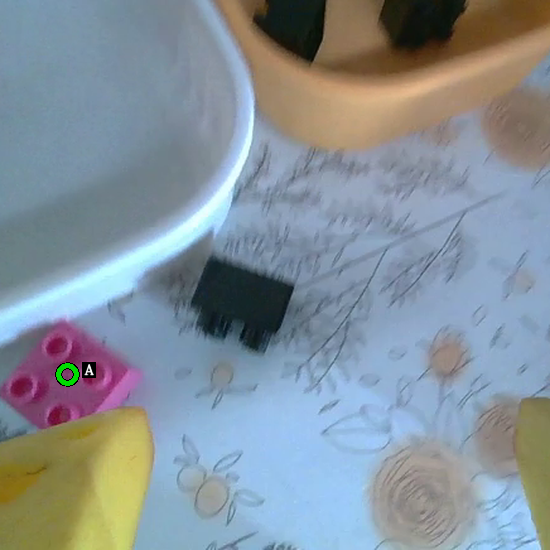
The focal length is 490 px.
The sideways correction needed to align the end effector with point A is 9 cm left.
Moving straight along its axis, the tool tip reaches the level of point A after 6 cm.
